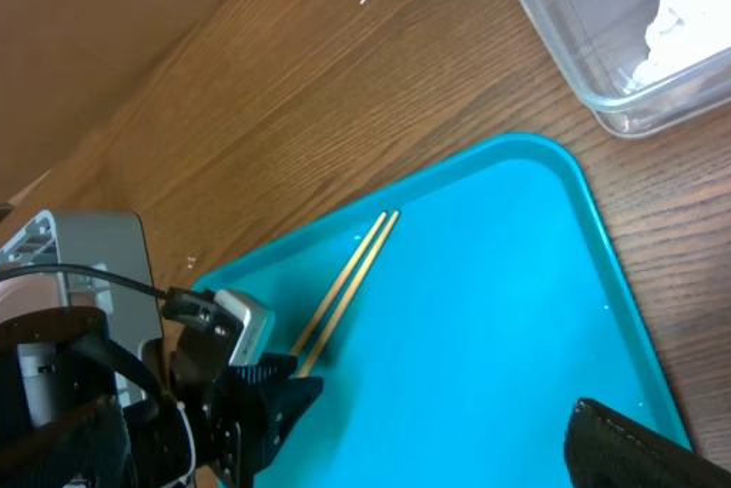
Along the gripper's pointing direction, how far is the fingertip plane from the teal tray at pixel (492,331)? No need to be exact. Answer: 21 cm.
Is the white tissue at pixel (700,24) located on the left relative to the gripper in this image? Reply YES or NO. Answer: NO.
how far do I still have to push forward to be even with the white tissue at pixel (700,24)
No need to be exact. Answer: 20 cm.
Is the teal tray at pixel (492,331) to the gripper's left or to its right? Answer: Right.
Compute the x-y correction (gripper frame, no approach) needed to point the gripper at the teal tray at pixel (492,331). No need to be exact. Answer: Right 11 cm, down 12 cm.
